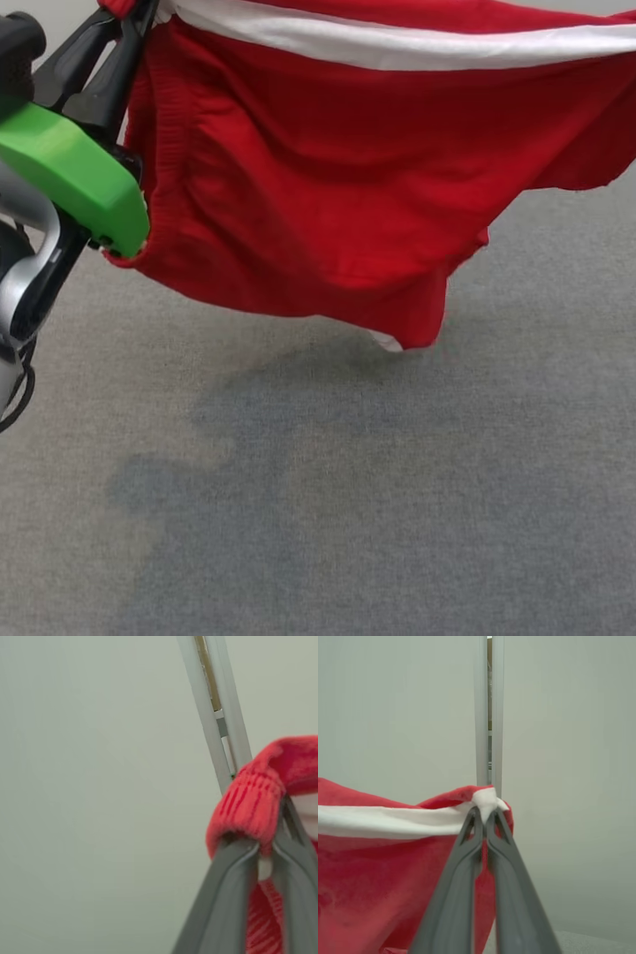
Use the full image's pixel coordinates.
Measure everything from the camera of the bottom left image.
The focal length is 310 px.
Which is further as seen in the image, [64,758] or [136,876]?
[136,876]

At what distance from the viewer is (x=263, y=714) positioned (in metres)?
0.61

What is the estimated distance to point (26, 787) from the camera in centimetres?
62.4

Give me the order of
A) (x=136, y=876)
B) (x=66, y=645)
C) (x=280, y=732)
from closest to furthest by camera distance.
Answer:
1. (x=66, y=645)
2. (x=280, y=732)
3. (x=136, y=876)

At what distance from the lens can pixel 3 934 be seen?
0.68 meters

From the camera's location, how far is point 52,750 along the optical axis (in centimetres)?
61.2

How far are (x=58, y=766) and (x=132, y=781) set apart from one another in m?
0.13

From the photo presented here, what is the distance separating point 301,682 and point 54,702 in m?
0.48

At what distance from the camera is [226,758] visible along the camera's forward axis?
638 mm

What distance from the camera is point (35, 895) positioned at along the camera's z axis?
2.207ft

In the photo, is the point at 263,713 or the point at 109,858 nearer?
the point at 263,713

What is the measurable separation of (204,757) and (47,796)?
294mm

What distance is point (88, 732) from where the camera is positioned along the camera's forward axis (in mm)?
609

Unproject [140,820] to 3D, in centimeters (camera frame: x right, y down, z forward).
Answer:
(-3.4, 5.1, 65.6)

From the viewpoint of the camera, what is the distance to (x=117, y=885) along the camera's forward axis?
0.68 meters

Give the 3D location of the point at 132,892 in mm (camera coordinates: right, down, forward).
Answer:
(-52, 202, 689)

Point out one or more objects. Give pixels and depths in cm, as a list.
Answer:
- thin light metal frame strip (198,675): 59.1 cm

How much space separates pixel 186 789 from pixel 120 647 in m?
0.29
